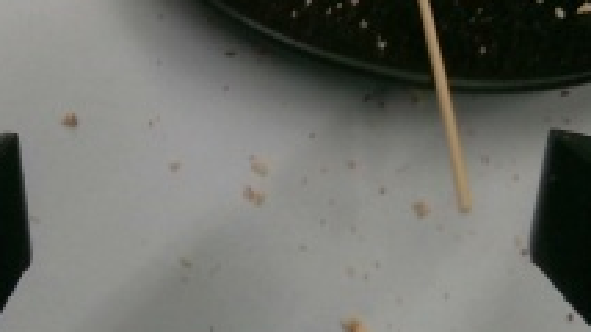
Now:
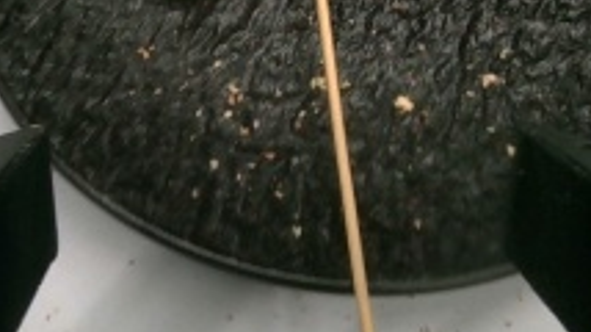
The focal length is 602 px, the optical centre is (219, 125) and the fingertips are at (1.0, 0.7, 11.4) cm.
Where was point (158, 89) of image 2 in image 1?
out of view
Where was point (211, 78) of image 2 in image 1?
out of view
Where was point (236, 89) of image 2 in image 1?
out of view
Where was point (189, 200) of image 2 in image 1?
[289, 17]
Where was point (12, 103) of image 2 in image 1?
out of view
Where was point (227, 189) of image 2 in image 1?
[320, 17]
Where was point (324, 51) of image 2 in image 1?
out of view
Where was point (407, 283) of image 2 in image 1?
[479, 82]
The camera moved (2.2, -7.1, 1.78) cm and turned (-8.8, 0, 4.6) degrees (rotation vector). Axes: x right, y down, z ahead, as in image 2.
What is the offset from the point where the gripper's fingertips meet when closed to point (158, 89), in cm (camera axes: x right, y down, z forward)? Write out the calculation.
In image 1: out of view, so can't triangulate
Estimated depth ≈ 15.2 cm
Right of the camera = (x - centre x) · depth / focal length = (158 - 219) · 15.2 / 602 = -1.5 cm
Down from the camera = (y - centre y) · depth / focal length = (89 - 125) · 15.2 / 602 = -0.9 cm
From the fingertips = (right, down, depth) - fingertips = (-1.5, -0.9, 15.2) - (1.0, 0.7, 11.4) = (-2.5, -1.6, 3.8) cm
Is that point where the fingertips would close? no
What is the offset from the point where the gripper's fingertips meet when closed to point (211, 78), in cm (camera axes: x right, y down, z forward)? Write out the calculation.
In image 1: out of view, so can't triangulate
Estimated depth ≈ 15.6 cm
Right of the camera = (x - centre x) · depth / focal length = (211 - 219) · 15.6 / 602 = -0.2 cm
Down from the camera = (y - centre y) · depth / focal length = (78 - 125) · 15.6 / 602 = -1.2 cm
From the fingertips = (right, down, depth) - fingertips = (-0.2, -1.2, 15.6) - (1.0, 0.7, 11.4) = (-1.2, -1.9, 4.2) cm
Is that point where the fingertips would close? no
